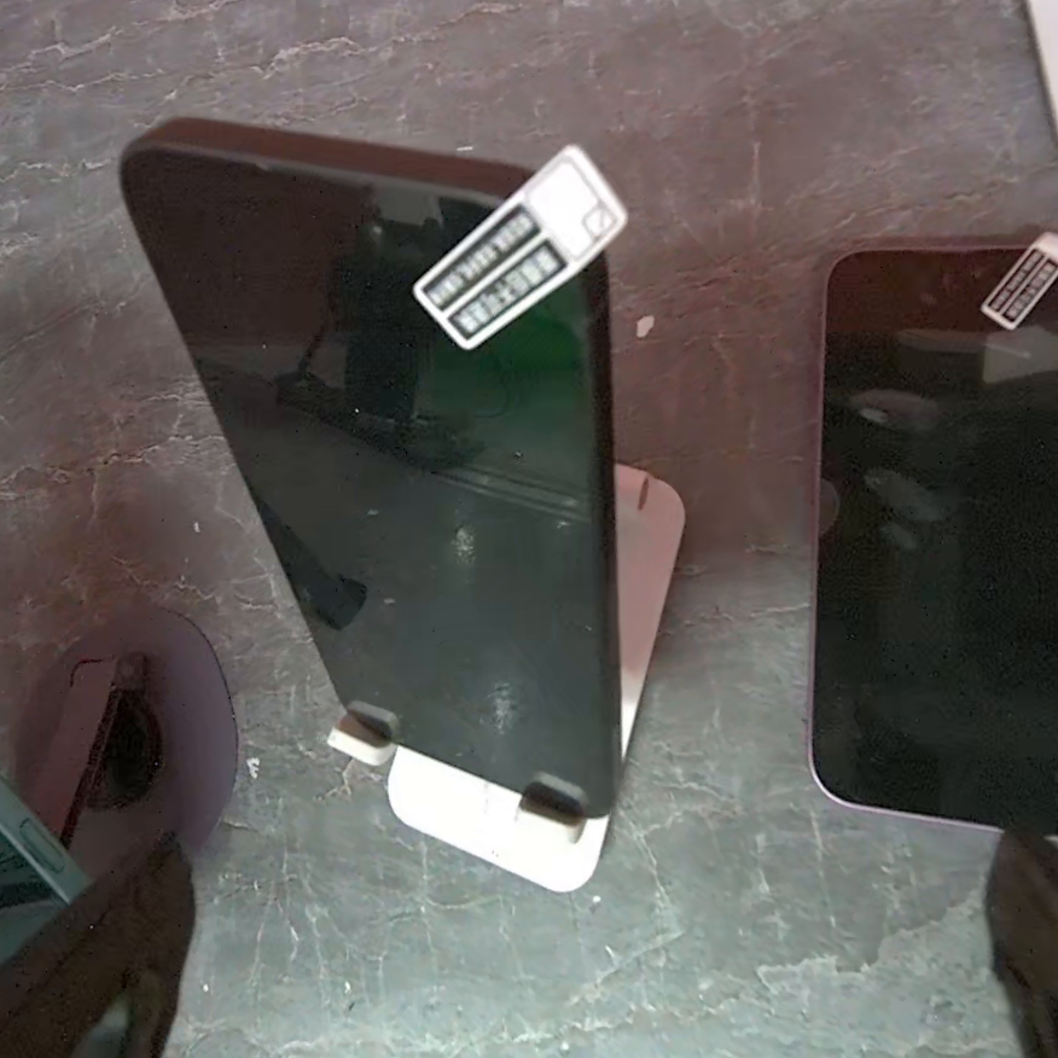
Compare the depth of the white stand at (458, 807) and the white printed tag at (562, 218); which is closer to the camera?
The white printed tag.
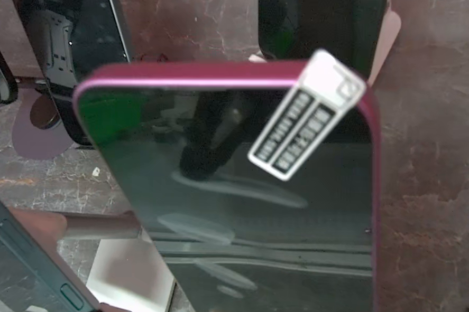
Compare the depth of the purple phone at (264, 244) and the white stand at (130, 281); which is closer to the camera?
The purple phone.
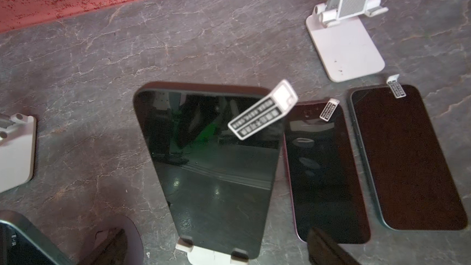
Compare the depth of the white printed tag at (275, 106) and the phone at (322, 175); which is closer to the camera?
The white printed tag.
